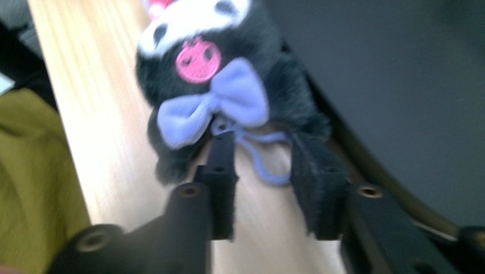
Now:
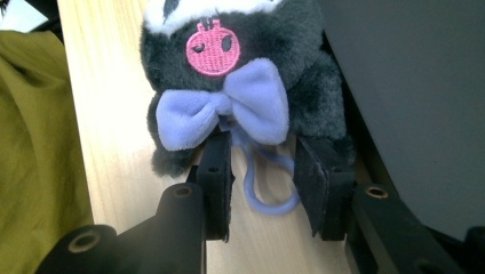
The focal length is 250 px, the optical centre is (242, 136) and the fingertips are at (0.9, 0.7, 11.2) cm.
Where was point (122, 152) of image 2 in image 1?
[122, 172]
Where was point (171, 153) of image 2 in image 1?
[173, 158]
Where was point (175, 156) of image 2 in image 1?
[177, 162]
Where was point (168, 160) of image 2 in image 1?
[171, 167]
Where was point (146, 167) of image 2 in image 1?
[148, 180]
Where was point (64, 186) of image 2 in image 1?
[55, 230]
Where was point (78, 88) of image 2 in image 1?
[69, 121]
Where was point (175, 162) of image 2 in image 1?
[177, 167]
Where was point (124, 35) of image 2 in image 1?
[109, 74]
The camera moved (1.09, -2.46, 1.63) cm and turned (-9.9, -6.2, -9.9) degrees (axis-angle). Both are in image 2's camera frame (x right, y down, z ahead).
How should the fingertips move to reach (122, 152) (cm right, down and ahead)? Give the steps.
Same point in image 1: (122, 172)
Lens distortion: small
Without the rotation = (122, 172) rotated by (9.9, 6.2, 9.9) degrees = (153, 110)
Shift in y = 110 - 152 = -42 px
Pixels from centre = 110 - 136 = -26 px
Depth = (focal length × move down - pixels from centre × move ahead) / shift = (250 × (-2.46) - (-26) × 1.63) / (-42) = (-615 - (-42.38)) / (-42) = -572.62 / (-42) = 13.6 cm
Right of the camera = (x - centre x) × depth / focal length = (122 - 242) × 13.6 / 250 = -6.5 cm
Down from the camera = (y - centre y) × depth / focal length = (152 - 136) × 13.6 / 250 = 0.9 cm
From the fingertips = (right, down, depth) - fingertips = (-6.5, 0.9, 13.6) - (0.9, 0.7, 11.2) = (-7.4, 0.2, 2.4) cm
Between the fingers? no
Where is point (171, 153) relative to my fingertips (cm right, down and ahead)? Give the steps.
Same point in image 1: (173, 158)
Lens distortion: small
Without the rotation = (173, 158) rotated by (9.9, 6.2, 9.9) degrees = (202, 105)
Shift in y = 105 - 153 = -48 px
Pixels from centre = 105 - 136 = -31 px
Depth = (focal length × move down - pixels from centre × move ahead) / shift = (250 × (-2.46) - (-31) × 1.63) / (-48) = (-615 - (-50.53)) / (-48) = -564.47 / (-48) = 11.8 cm
Right of the camera = (x - centre x) × depth / focal length = (171 - 242) × 11.8 / 250 = -3.4 cm
Down from the camera = (y - centre y) × depth / focal length = (153 - 136) × 11.8 / 250 = 0.8 cm
From the fingertips = (right, down, depth) - fingertips = (-3.4, 0.8, 11.8) - (0.9, 0.7, 11.2) = (-4.3, 0.1, 0.6) cm
Between the fingers? maybe
